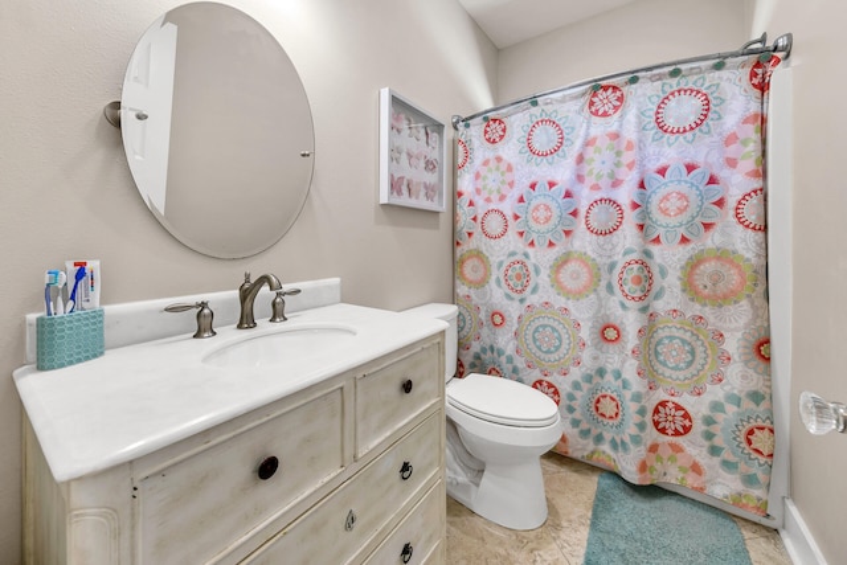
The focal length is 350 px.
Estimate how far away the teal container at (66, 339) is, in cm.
67.6
